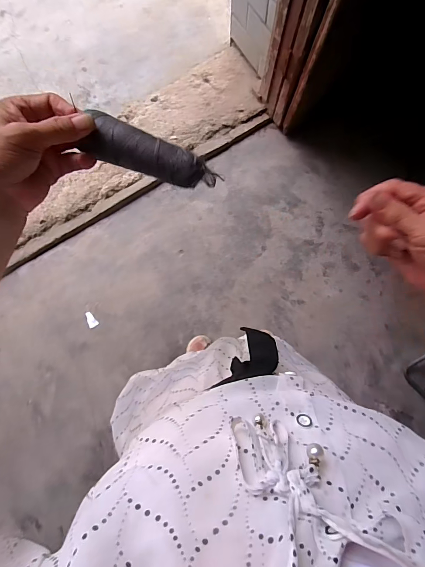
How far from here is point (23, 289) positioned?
120.2 cm

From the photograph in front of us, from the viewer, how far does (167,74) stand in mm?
1363

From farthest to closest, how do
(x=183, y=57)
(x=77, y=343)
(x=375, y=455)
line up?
(x=183, y=57) > (x=77, y=343) > (x=375, y=455)

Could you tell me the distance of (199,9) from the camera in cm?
139.6

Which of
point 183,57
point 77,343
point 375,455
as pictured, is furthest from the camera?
point 183,57

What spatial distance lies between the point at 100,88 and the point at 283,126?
773 millimetres

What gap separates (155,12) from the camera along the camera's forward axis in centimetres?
139.7

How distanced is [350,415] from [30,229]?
125.6 cm

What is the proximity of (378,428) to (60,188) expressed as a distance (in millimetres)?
1263

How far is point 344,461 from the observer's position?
22.0cm

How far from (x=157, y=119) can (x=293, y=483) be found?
1.33 meters

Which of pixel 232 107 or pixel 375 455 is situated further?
pixel 232 107

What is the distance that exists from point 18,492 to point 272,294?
120.2 centimetres

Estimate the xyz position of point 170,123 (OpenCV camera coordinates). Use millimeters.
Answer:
(-166, -632, 1242)

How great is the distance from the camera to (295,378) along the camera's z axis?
0.30 m

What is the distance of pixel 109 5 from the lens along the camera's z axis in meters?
1.41

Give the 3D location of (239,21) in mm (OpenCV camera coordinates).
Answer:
(102, -992, 1189)

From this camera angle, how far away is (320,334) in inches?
48.78

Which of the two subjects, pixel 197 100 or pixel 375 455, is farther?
pixel 197 100

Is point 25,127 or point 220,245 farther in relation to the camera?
point 220,245

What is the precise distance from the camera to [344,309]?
4.090ft

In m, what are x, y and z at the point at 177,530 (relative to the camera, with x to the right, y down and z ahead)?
(-0.020, 0.137, 0.175)

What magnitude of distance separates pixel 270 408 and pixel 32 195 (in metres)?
0.28
